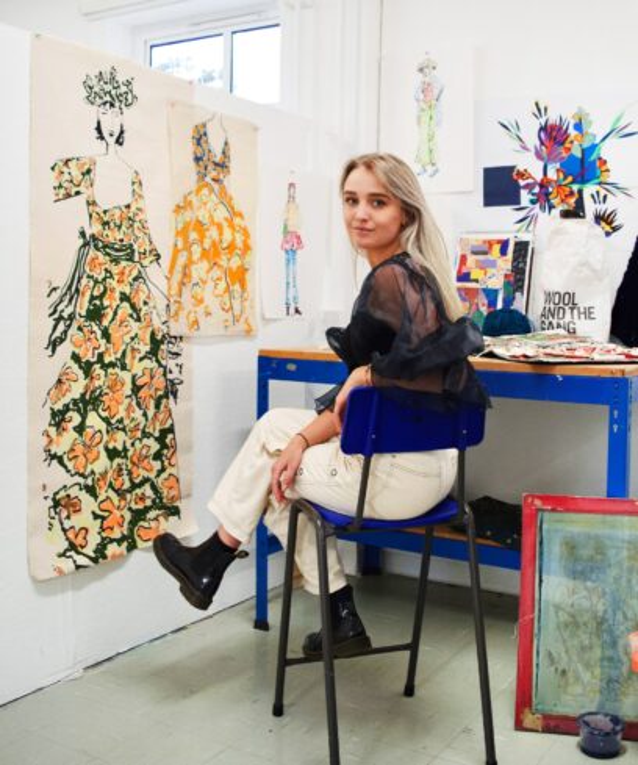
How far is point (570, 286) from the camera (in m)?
2.689
